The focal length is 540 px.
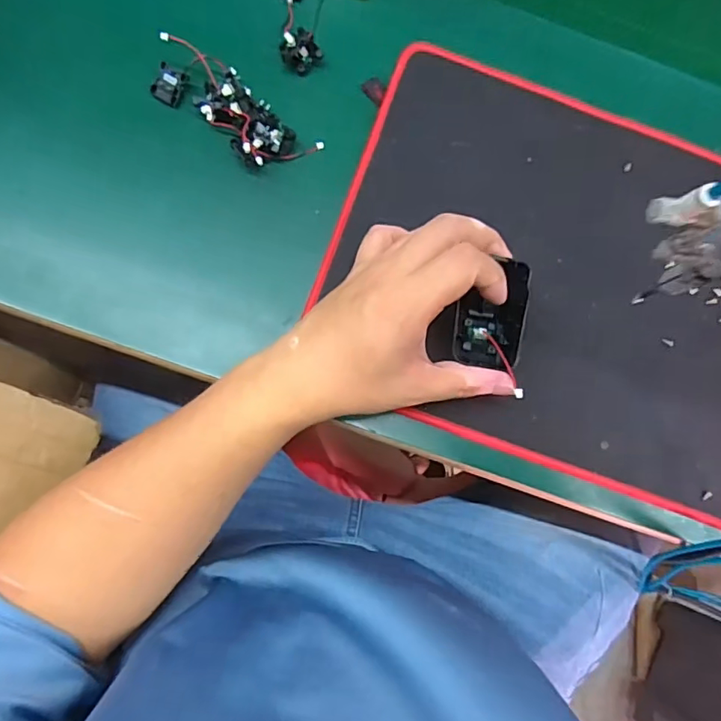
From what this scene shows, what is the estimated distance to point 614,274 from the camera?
0.393 m

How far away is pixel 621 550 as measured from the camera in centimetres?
50.7

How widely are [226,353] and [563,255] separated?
25.1cm

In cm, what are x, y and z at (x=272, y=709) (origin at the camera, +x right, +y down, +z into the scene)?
(-5.0, 19.7, 30.7)

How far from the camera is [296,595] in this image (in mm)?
397

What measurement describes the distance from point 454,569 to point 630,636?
32.04 inches

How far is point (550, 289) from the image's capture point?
394 mm

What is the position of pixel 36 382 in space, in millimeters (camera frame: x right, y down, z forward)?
(-336, 23, 564)

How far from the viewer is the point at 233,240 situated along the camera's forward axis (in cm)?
38.3

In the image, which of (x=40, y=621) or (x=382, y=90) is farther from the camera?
(x=382, y=90)

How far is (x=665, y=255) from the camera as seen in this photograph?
0.236 metres

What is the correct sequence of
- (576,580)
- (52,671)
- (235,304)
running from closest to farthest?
1. (52,671)
2. (235,304)
3. (576,580)

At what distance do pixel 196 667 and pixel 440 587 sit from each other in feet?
0.570

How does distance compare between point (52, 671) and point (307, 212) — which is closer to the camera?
point (52, 671)

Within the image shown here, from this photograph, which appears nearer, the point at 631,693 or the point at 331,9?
the point at 331,9

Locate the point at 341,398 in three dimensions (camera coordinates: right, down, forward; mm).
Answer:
(-11, 22, 320)

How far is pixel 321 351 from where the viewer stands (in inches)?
12.37

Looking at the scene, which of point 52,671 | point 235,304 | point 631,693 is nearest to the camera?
point 52,671

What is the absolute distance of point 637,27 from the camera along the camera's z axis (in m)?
0.399

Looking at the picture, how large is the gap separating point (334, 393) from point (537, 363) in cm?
16.0

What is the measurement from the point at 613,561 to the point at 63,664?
1.456 feet

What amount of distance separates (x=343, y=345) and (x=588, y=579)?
0.346 m

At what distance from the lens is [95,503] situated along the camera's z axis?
314 mm
